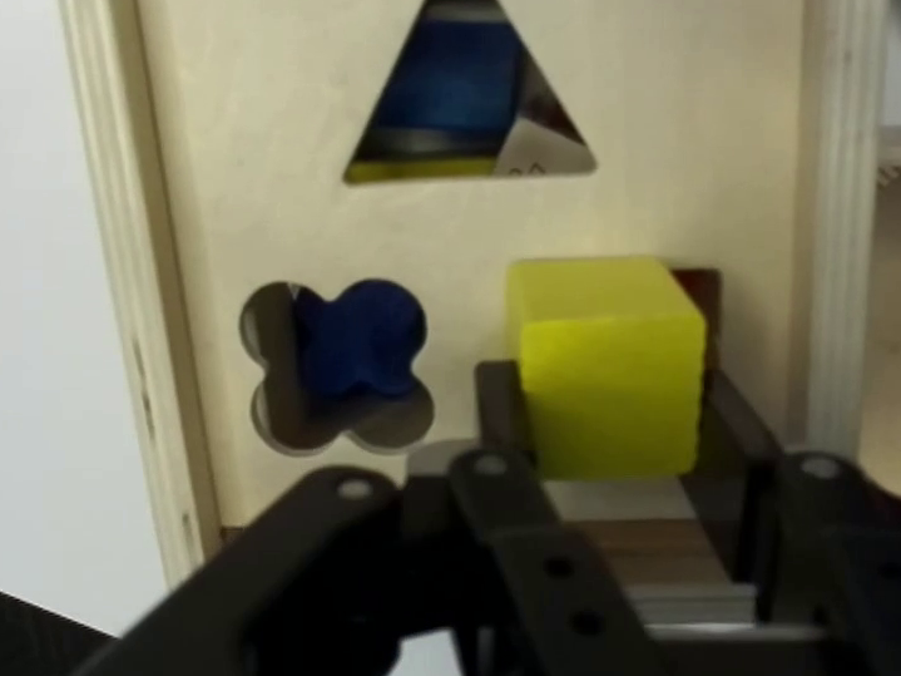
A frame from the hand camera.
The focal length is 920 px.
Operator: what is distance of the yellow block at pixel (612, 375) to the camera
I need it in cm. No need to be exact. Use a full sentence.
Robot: Looking through the camera, the yellow block at pixel (612, 375) is about 16 cm away.
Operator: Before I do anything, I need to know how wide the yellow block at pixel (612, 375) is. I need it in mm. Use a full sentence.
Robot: Measured across, the yellow block at pixel (612, 375) comes to 32 mm.
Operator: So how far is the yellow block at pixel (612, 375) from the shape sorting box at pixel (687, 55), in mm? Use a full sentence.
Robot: Between the yellow block at pixel (612, 375) and the shape sorting box at pixel (687, 55), the distance is 59 mm.
